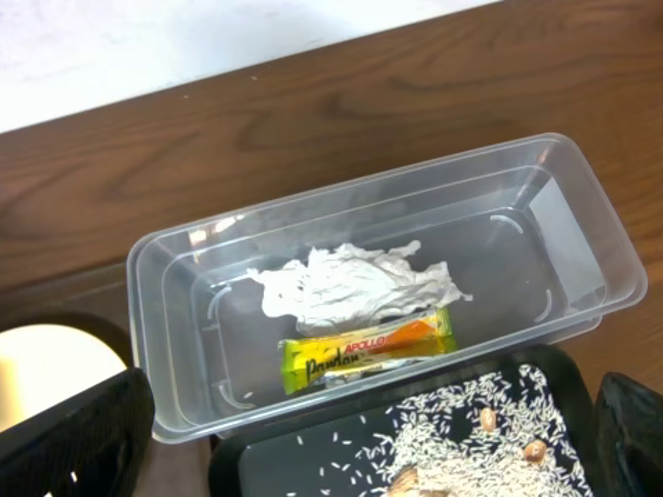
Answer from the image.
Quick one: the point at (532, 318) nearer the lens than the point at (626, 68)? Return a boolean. true
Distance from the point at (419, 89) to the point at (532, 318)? 26.1 centimeters
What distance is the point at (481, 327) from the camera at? 36.5 centimeters
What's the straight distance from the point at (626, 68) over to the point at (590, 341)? 31.6 centimeters
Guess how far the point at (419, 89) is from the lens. 46.8 centimeters
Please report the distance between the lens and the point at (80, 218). 43.3 centimeters
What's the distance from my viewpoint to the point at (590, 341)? 36.1 centimeters
